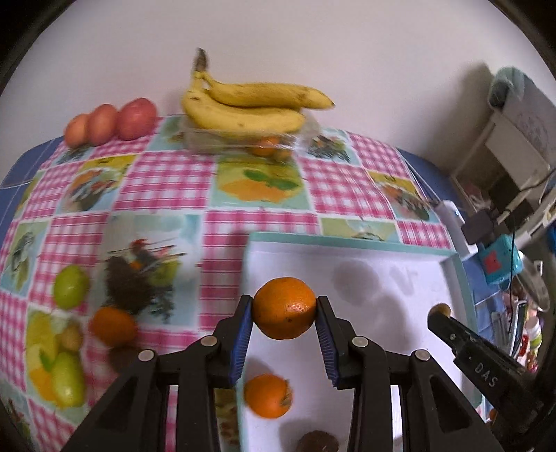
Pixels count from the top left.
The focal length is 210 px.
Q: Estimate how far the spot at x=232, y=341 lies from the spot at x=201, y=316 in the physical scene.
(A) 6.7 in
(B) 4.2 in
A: B
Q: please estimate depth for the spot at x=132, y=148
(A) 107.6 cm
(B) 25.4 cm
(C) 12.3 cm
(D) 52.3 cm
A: B
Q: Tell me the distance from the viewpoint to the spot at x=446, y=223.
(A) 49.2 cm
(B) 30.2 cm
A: B
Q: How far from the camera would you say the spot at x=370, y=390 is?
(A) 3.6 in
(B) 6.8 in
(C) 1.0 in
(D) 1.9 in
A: D
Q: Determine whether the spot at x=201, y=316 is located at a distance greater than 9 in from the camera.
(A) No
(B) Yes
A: A
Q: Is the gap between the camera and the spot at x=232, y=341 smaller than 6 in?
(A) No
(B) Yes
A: B
